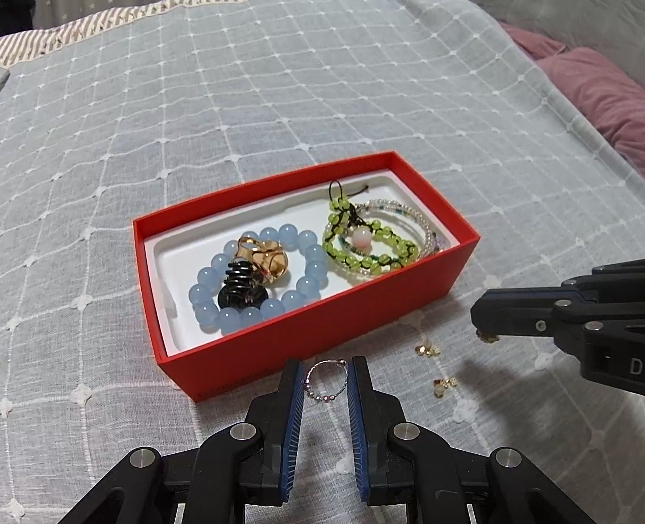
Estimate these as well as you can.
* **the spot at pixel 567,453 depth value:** 13 centimeters.
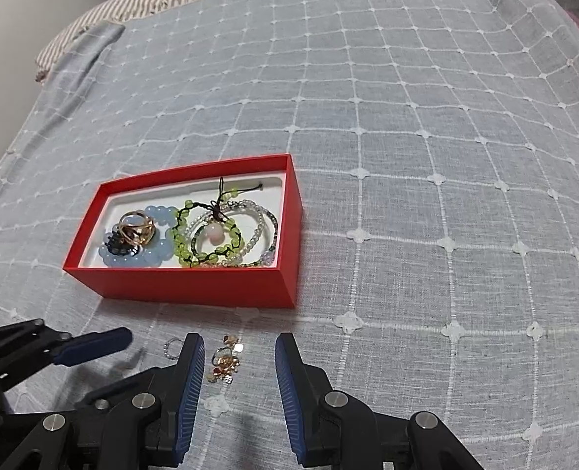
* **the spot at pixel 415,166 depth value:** 26 centimeters.
